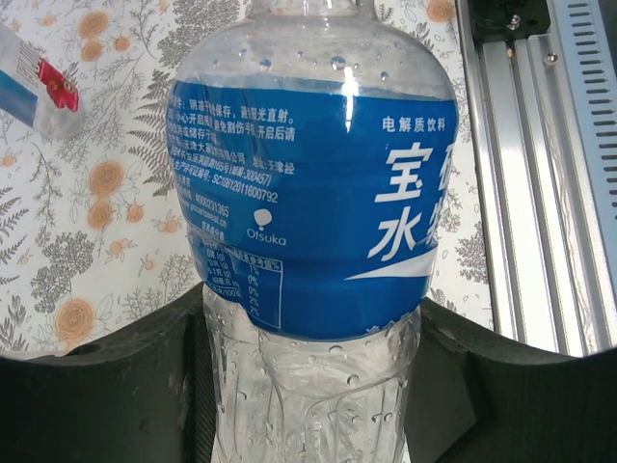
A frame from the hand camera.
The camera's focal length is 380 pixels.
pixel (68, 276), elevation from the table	0 cm
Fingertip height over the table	18 cm
